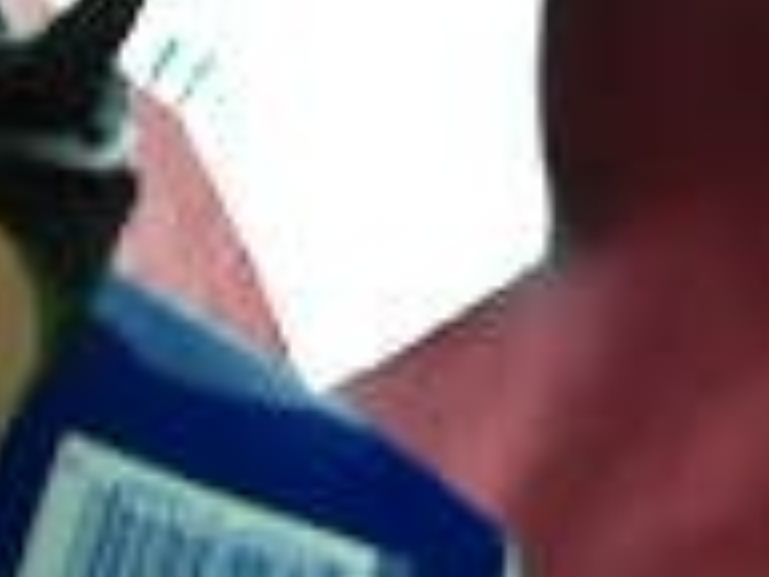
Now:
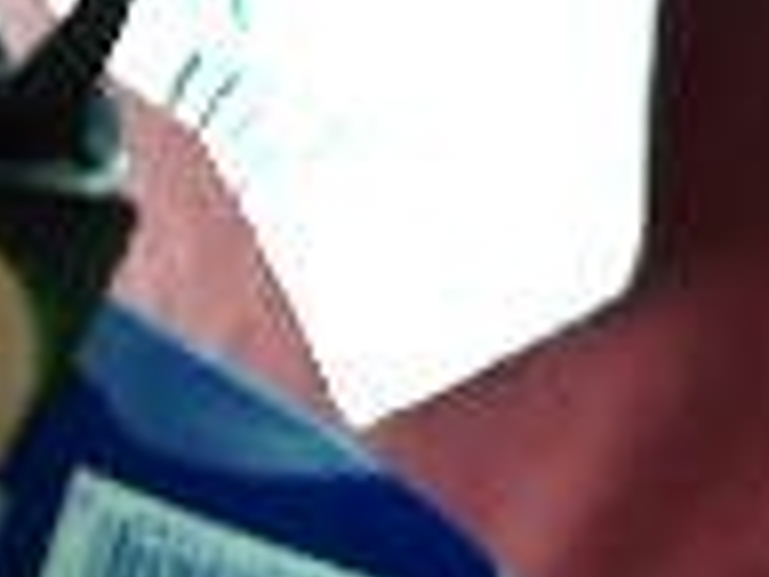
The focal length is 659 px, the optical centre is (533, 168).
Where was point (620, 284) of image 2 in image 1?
[538, 250]
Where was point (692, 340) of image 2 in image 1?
[607, 300]
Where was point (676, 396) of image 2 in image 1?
[600, 359]
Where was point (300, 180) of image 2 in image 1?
[268, 156]
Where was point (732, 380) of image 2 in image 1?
[650, 343]
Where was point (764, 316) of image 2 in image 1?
[677, 281]
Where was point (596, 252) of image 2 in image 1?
[525, 220]
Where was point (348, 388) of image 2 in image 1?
[311, 356]
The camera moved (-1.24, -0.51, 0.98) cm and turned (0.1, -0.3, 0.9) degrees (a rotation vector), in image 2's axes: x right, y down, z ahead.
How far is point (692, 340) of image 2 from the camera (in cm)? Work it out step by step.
In image 1: (607, 300)
Lens distortion: small
With the camera's turn undone = (607, 300) rotated by (-0.1, 0.3, -0.9) degrees = (613, 300)
Shift in x = 613 - 692 = -79 px
Pixels from centre = 613 - 533 = 80 px
Depth = (focal length × move right - pixels from centre × move ahead) / shift = (659 × (-1.24) - 80 × 0.98) / (-79) = (-817.16 - 78.4) / (-79) = -895.56 / (-79) = 11.3 cm
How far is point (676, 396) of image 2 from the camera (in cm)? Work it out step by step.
In image 1: (600, 359)
Lens distortion: too large to triangulate
Depth ≈ 11.7 cm
